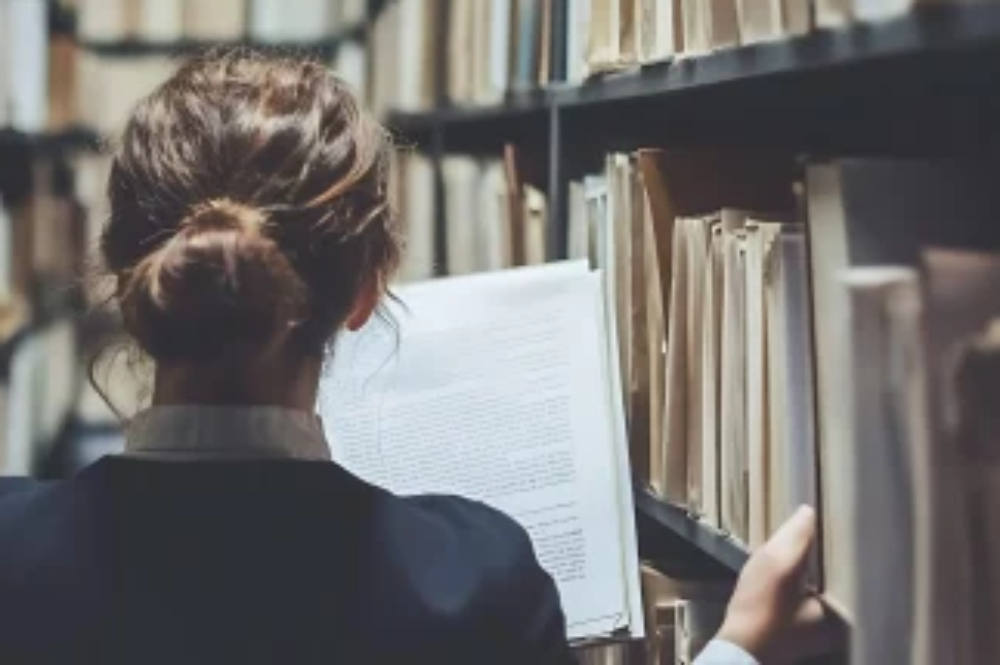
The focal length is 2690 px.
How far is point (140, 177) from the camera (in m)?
1.741
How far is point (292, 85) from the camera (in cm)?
177.0
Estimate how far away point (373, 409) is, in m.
1.960
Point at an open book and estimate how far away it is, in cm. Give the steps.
Location: (503, 422)
Edge pixels: (397, 292), (642, 635)
Size in pixels = sqrt((642 - 397)**2 + (635 - 292)**2) = 422 px
Actual size ~ 30.0 cm
Depth = focal length * actual size / size in pixels = 2690 * 30.0 / 422 = 191.2 cm
